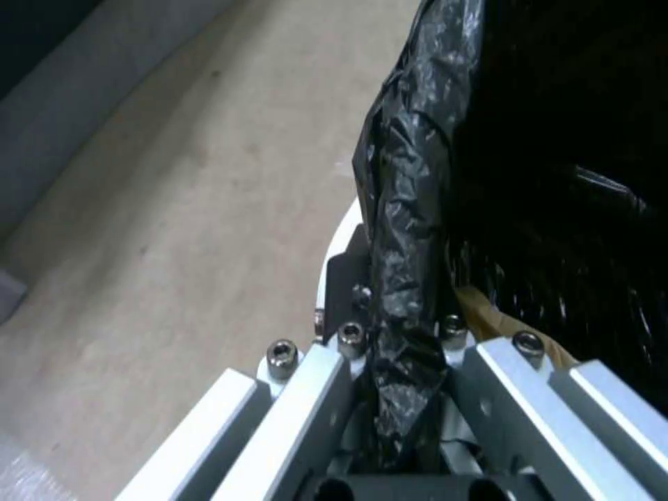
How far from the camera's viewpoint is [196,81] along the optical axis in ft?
2.406

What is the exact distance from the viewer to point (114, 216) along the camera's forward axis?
1.957 ft

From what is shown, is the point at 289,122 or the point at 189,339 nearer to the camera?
the point at 189,339

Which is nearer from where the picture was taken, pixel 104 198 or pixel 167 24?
pixel 104 198

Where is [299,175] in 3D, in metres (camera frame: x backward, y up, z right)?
(-0.589, 0.101, -0.058)

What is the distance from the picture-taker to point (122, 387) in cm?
46.4

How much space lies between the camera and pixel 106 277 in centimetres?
54.3

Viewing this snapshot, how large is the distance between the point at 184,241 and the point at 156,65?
380 mm

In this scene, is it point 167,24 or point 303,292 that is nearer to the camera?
point 303,292

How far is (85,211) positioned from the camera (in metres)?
0.610

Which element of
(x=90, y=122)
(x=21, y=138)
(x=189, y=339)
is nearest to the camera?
(x=189, y=339)

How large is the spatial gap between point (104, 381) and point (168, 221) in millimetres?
209

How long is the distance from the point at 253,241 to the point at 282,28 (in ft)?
1.478

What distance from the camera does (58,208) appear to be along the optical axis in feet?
2.037

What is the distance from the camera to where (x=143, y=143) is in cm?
66.9

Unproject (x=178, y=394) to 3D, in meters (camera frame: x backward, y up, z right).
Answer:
(-0.454, -0.143, -0.208)

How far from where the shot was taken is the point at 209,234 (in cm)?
55.6

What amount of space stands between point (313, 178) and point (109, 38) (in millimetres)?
440

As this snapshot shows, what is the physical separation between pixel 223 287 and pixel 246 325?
0.207ft

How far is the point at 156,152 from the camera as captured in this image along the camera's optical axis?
653 millimetres

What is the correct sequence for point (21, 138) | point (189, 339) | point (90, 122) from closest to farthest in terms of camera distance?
point (189, 339) < point (21, 138) < point (90, 122)

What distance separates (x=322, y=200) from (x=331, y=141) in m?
0.102

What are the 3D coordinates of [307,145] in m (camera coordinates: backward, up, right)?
(-0.616, 0.147, -0.047)
